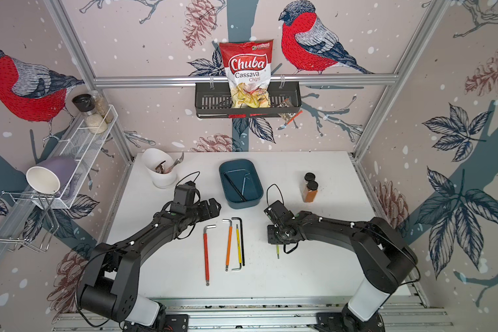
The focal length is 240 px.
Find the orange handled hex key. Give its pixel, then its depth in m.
(230, 241), 0.934 m
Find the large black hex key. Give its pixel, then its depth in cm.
(242, 246), 92.2 cm
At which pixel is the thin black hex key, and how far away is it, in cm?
(242, 197), 106.2 cm
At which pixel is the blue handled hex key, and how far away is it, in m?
(243, 187), 1.099 m
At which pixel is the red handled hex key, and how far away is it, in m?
(205, 233), 0.957 m
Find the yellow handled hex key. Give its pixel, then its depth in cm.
(237, 231), 96.3 cm
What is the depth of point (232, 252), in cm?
91.1
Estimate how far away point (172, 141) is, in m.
1.23
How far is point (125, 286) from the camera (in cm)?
43.8
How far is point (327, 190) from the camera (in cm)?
109.7
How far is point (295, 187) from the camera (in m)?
1.12
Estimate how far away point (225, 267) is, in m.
0.87
